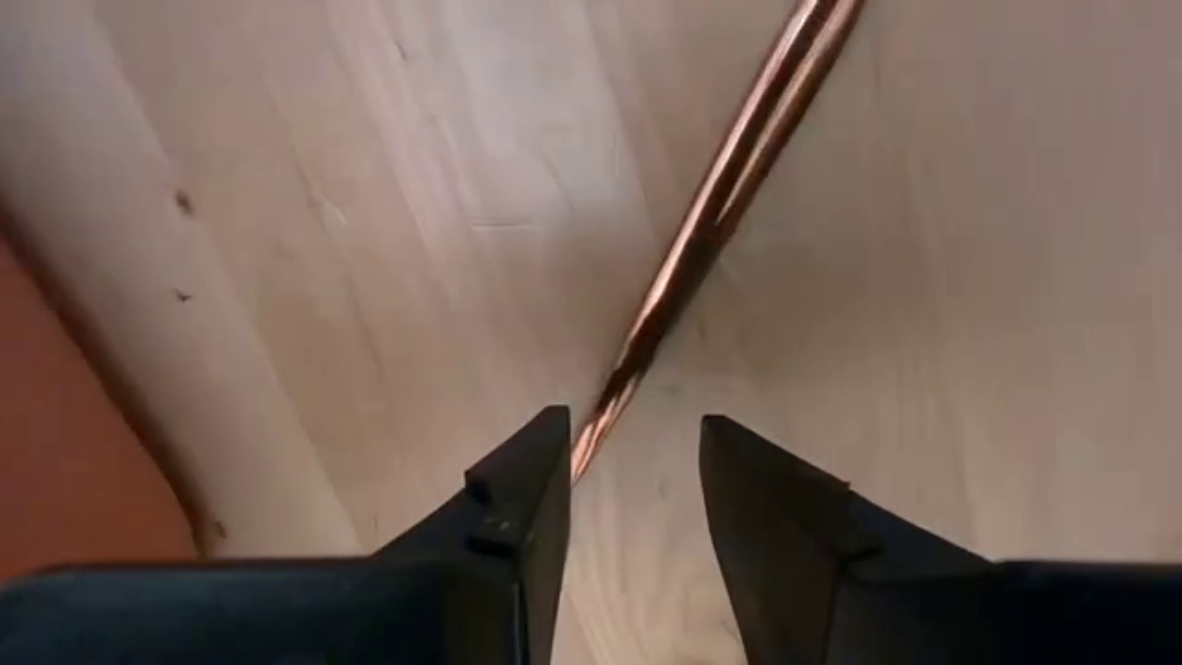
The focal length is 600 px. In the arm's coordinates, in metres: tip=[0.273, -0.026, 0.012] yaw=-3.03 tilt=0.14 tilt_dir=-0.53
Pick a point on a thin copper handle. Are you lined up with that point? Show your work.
Thin copper handle: at (711, 229)
Where the gripper would land: (654, 386)
Error right in the picture ≈ 0.011 m
Error up in the picture ≈ 0.036 m
Picture right, in the arm's axes = (cos(yaw), sin(yaw)) = (cos(-3.03), sin(-3.03)) = (-0.994, -0.111)
Picture up, in the arm's axes = (-sin(yaw), cos(yaw)) = (0.111, -0.994)
Move = error right × picture right + error up × picture up = 0.011 × (-0.994, -0.111) + 0.036 × (0.111, -0.994) = (-0.007, -0.037) m
Goal = tip + move = (0.273, -0.026) + (-0.007, -0.037) = (0.266, -0.063) m
Length of the move = √((-0.007)² + (-0.037)²) = 0.038 m
Lined up (within 0.02 m)? 0.038 ≥ 0.02, so no
